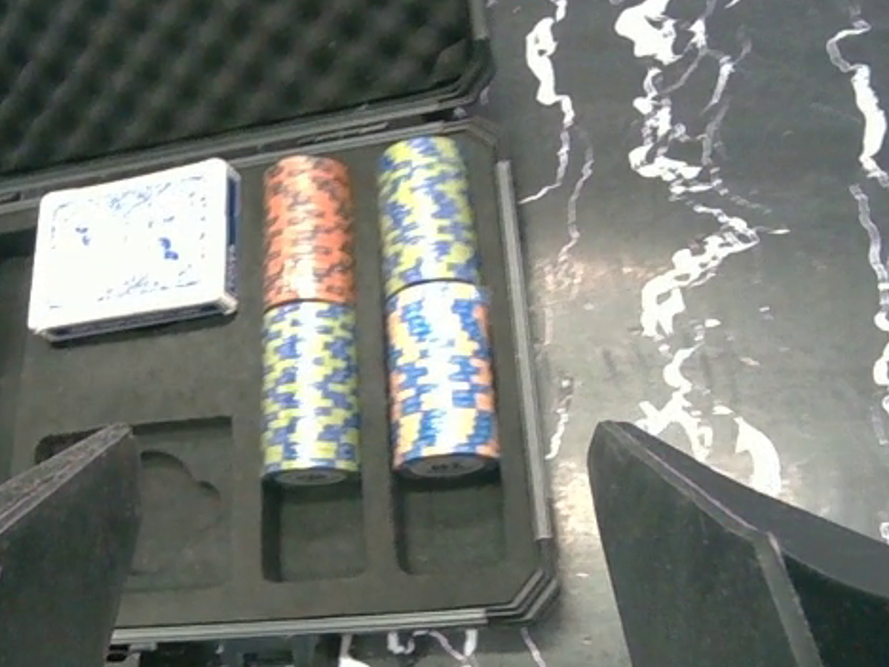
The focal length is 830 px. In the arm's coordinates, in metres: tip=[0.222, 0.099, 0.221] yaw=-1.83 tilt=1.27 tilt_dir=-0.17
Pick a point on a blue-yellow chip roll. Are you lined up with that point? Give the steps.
Blue-yellow chip roll: at (312, 371)
Going straight down, the gripper lands at: (496, 558)
Gap right in the picture ≈ -0.061 m
Gap up in the picture ≈ 0.068 m
Picture right, in the arm's axes = (cos(yaw), sin(yaw)) = (cos(-1.83), sin(-1.83)) = (-0.256, -0.967)
Picture up, in the arm's axes = (-sin(yaw), cos(yaw)) = (0.967, -0.256)
Move = gap right · picture right + gap up · picture up = -0.061 · (-0.256, -0.967) + 0.068 · (0.967, -0.256) = (0.081, 0.042) m
Target = tip + move = (0.222, 0.099) + (0.081, 0.042) = (0.303, 0.141) m
Length of the move = √(0.081² + 0.042²) = 0.091 m
Lined up (within 0.02 m)? 0.091 ≥ 0.02, so no
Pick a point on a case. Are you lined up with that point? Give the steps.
Case: at (59, 29)
Going straight down, the gripper lands at: (496, 558)
Gap right in the picture ≈ -0.184 m
Gap up in the picture ≈ 0.246 m
Picture right, in the arm's axes = (cos(yaw), sin(yaw)) = (cos(-1.83), sin(-1.83)) = (-0.256, -0.967)
Picture up, in the arm's axes = (-sin(yaw), cos(yaw)) = (0.967, -0.256)
Move = gap right · picture right + gap up · picture up = -0.184 · (-0.256, -0.967) + 0.246 · (0.967, -0.256) = (0.285, 0.115) m
Target = tip + move = (0.222, 0.099) + (0.285, 0.115) = (0.507, 0.214) m
Length of the move = √(0.285² + 0.115²) = 0.307 m
Lined up (within 0.02 m)? 0.307 ≥ 0.02, so no
